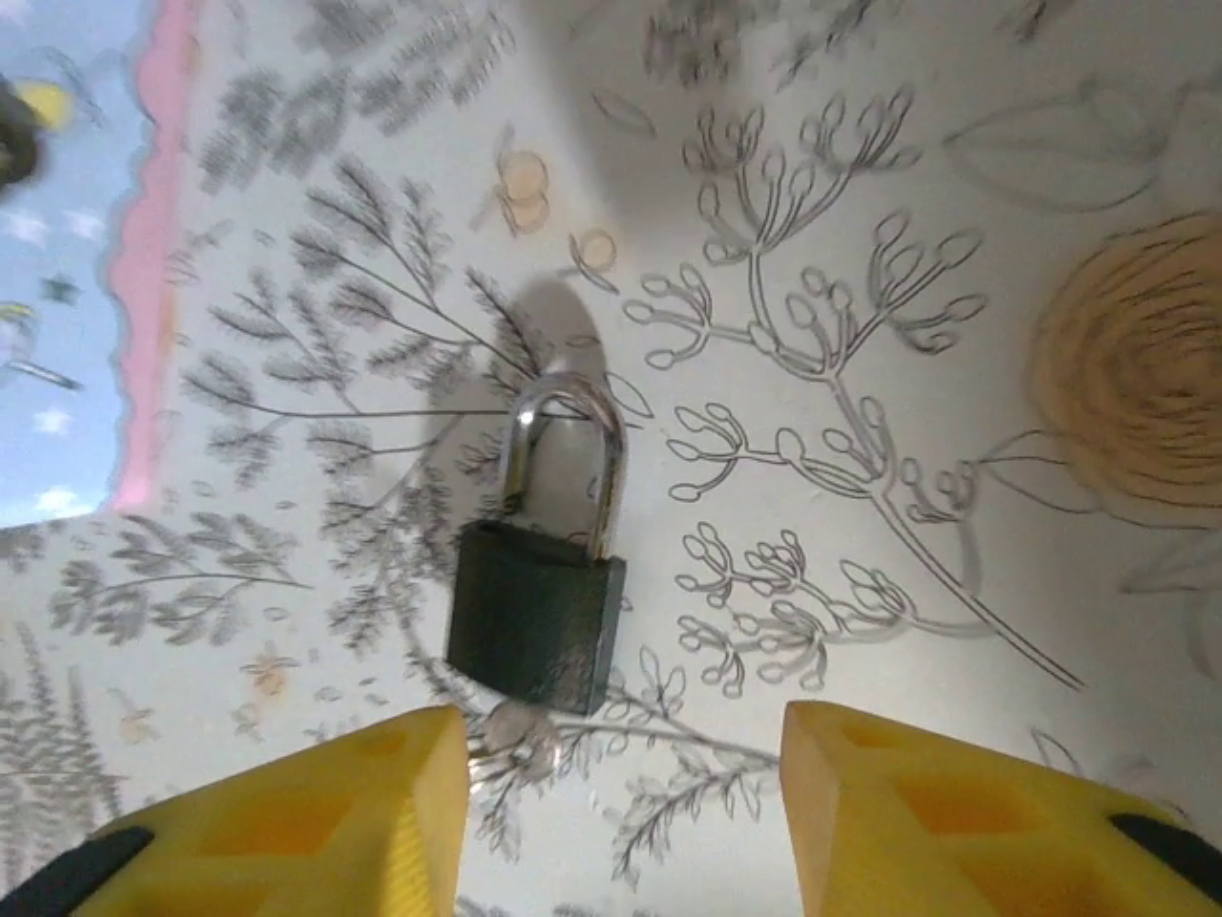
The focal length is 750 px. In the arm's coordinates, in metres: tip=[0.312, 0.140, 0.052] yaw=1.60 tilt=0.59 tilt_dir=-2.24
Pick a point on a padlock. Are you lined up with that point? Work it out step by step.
Padlock: at (537, 597)
Spot straight below the gripper: (727, 649)
Gap right in the picture ≈ -0.030 m
Gap up in the picture ≈ 0.010 m
Picture right, in the arm's axes = (cos(yaw), sin(yaw)) = (cos(1.60), sin(1.60)) = (-0.029, 1.000)
Picture up, in the arm's axes = (-sin(yaw), cos(yaw)) = (-1.000, -0.029)
Move = gap right × picture right + gap up × picture up = -0.030 × (-0.029, 1.000) + 0.010 × (-1.000, -0.029) = (-0.009, -0.030) m
New position = tip + move = (0.312, 0.140) + (-0.009, -0.030) = (0.303, 0.110) m
Distance to move = √((-0.009)² + (-0.030)²) = 0.031 m
Lined up (within 0.02 m)? 0.031 ≥ 0.02, so no
